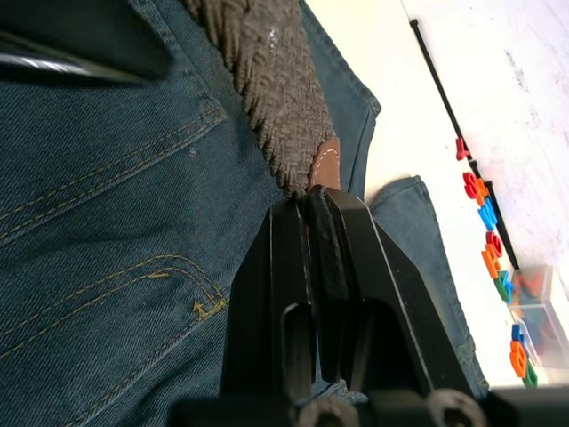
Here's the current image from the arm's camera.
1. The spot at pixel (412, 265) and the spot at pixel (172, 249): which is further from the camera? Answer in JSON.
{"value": "spot at pixel (172, 249)"}
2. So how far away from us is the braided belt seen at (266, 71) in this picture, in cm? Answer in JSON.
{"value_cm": 7.7}
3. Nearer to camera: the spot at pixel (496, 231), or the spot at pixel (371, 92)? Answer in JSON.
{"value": "spot at pixel (371, 92)"}
